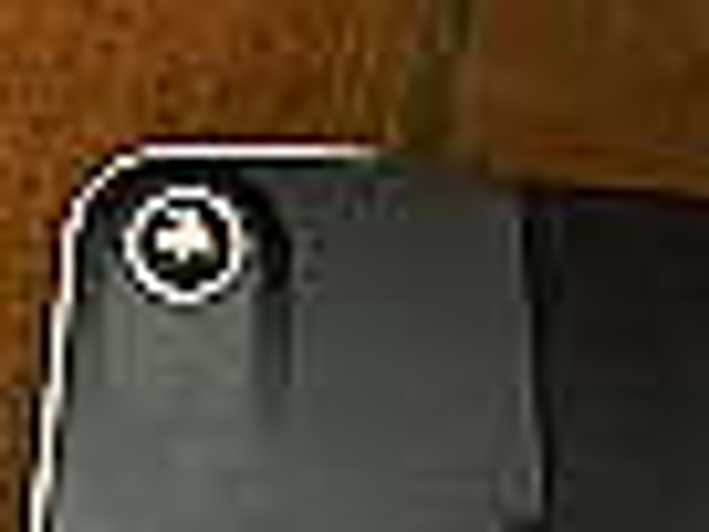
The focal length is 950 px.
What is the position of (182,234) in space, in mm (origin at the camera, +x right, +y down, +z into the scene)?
(-77, -15, 440)

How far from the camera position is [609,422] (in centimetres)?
48.3

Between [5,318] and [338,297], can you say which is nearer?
[338,297]

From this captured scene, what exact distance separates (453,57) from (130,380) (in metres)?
0.504

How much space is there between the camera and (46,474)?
40.6 centimetres

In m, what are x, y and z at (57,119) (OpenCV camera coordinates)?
(-0.227, -0.114, 0.750)

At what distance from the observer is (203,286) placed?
435 mm

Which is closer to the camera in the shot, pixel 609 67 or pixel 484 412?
pixel 484 412

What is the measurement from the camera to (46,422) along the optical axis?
0.413 m

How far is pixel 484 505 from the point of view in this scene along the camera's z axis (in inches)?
16.86

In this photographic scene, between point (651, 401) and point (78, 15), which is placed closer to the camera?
point (651, 401)

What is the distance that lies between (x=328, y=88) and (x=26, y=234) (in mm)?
263

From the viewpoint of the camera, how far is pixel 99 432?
41.4cm

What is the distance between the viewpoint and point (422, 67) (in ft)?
2.691

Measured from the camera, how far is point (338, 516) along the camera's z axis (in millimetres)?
418

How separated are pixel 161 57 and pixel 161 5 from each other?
0.153 feet

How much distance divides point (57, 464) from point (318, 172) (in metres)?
0.175

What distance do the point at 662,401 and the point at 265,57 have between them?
1.485 feet

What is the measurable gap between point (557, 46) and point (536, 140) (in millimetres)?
98

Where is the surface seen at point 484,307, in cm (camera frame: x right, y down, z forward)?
(6.4, 2.0, 46.2)

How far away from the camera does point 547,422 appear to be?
46.9 cm
